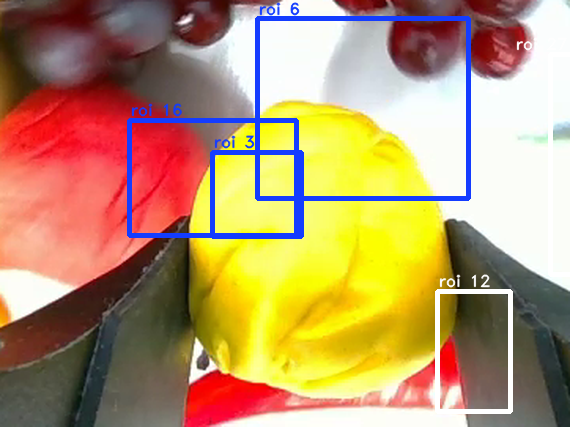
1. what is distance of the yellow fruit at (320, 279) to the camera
About 12cm.
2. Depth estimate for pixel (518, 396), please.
10cm, roughly.
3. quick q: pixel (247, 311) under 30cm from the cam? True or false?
True.
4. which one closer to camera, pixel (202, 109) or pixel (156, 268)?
Pixel (156, 268) is closer to the camera.
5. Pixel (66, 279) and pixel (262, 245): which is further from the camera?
The more distant is pixel (66, 279).
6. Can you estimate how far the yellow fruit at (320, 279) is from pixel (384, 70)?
Just about 11cm.
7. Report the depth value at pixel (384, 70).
It's about 21cm away.
